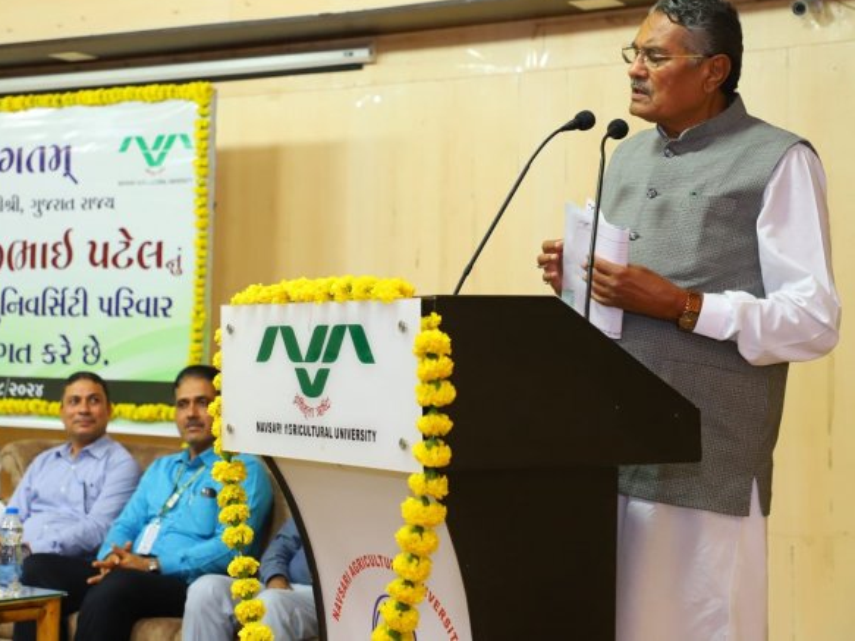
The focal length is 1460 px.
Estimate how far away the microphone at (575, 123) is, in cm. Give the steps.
Opposite edges: (556, 129), (594, 126)
True size across the line of sight ≈ 6.4 cm
Size in the image = √((594 - 556)² + (129 - 126)²) = 38 px
Distance = focal length × true size / size in the image = 1460 × 6.4 / 38 = 245.9 cm
